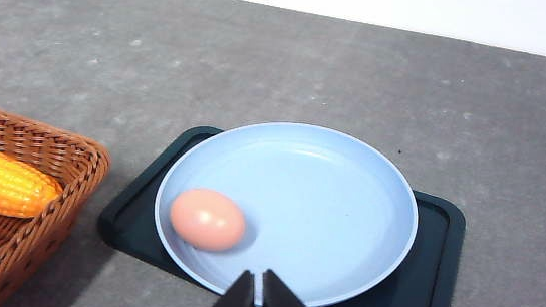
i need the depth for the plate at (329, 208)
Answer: Depth: 37.2 centimetres.
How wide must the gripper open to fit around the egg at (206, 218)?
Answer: I'd say 5.6 centimetres.
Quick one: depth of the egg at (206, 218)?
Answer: Estimated at 31.8 centimetres.
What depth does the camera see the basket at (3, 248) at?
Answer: Estimated at 27.1 centimetres.
